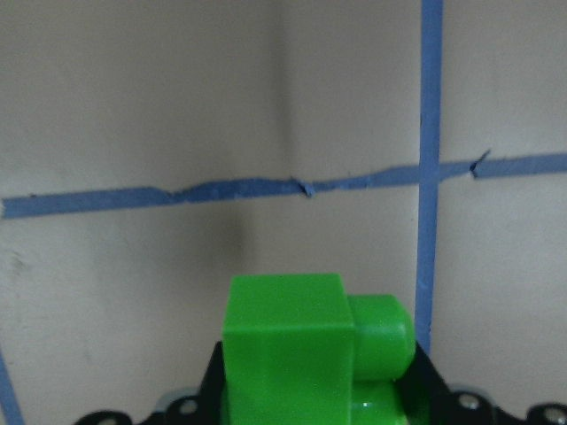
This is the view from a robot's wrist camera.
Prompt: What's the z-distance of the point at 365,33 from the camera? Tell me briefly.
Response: The range from the camera to the point at 365,33 is 187 millimeters.

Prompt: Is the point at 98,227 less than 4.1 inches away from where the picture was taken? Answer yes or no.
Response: no

